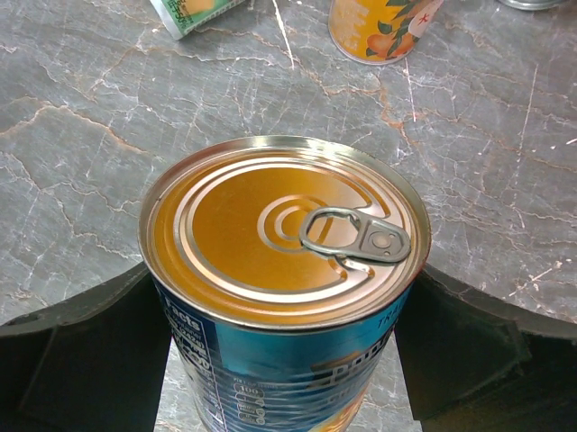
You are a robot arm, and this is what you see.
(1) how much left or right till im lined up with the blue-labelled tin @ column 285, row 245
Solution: right 0.1 cm
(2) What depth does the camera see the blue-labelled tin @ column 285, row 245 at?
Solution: 9.9 cm
